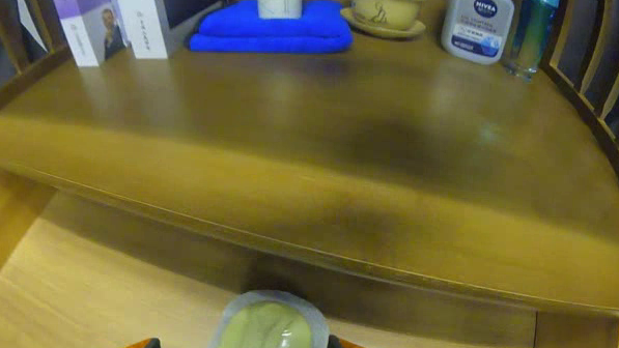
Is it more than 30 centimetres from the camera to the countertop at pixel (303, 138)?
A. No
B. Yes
A. No

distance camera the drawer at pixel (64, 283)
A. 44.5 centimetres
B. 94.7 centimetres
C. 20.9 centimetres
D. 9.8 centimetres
C. 20.9 centimetres

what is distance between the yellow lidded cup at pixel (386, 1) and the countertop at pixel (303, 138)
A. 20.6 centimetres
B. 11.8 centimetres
A. 20.6 centimetres

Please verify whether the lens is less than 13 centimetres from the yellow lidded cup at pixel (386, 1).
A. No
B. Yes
A. No

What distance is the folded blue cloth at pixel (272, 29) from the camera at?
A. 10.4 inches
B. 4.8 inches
A. 10.4 inches

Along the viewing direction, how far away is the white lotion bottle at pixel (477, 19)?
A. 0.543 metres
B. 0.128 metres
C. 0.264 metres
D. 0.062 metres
C. 0.264 metres

